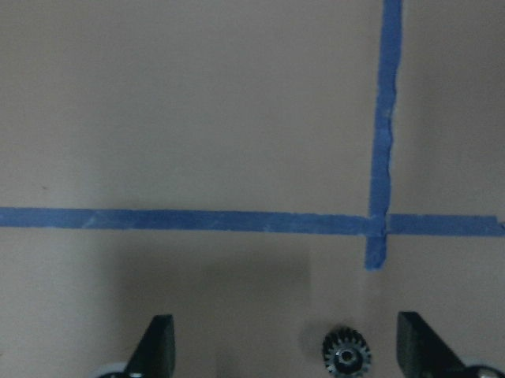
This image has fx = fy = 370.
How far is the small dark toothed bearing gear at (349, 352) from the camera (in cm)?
17.3
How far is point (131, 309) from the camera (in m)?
0.187
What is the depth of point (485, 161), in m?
0.171
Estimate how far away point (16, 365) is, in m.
0.193
